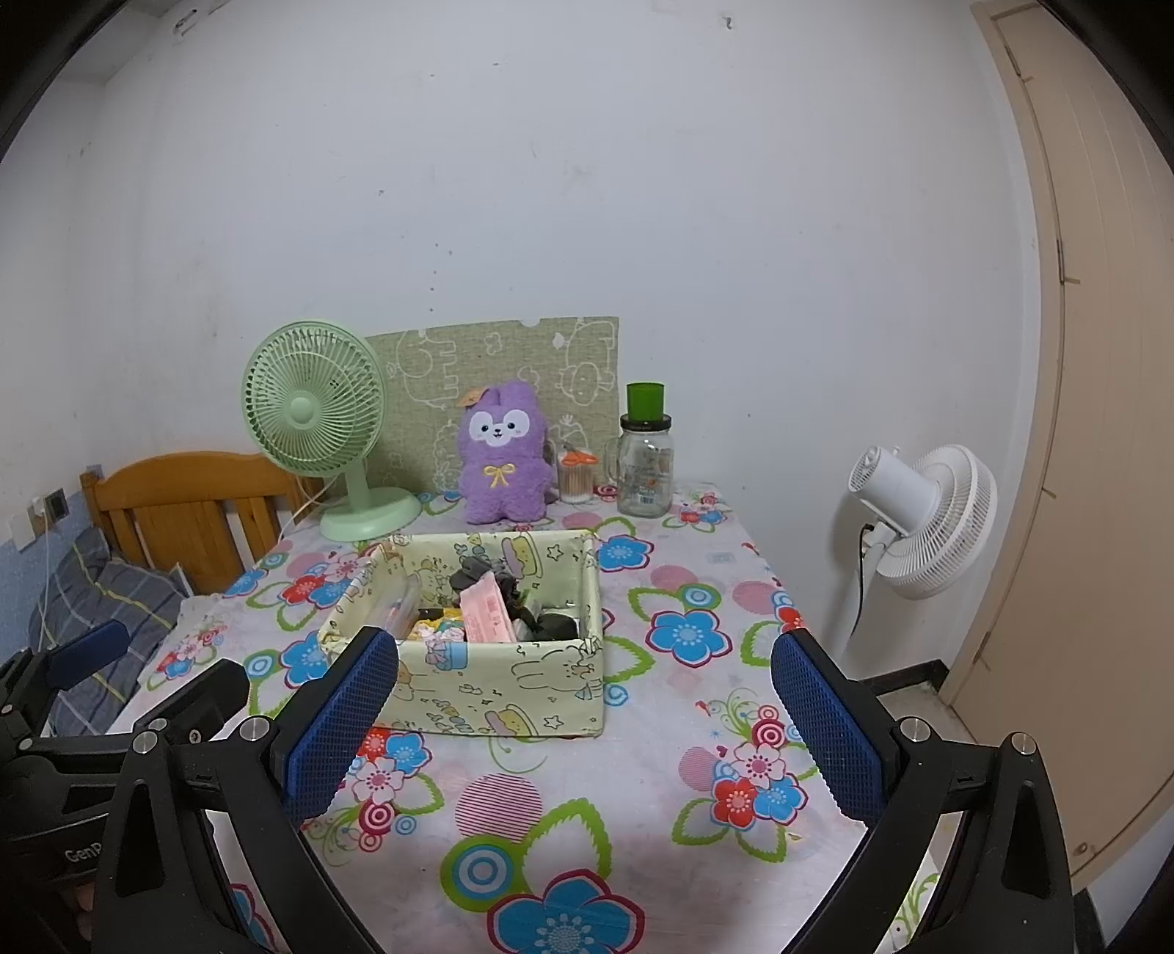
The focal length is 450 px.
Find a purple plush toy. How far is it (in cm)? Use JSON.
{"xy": [505, 463], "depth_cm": 63.3}
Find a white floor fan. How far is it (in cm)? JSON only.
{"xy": [924, 522], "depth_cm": 59.8}
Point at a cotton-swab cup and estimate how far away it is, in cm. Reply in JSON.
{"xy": [576, 478], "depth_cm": 68.7}
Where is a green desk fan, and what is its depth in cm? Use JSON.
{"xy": [323, 434], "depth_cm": 50.8}
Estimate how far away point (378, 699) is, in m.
0.091
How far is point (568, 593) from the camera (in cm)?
41.6
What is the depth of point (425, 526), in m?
0.649
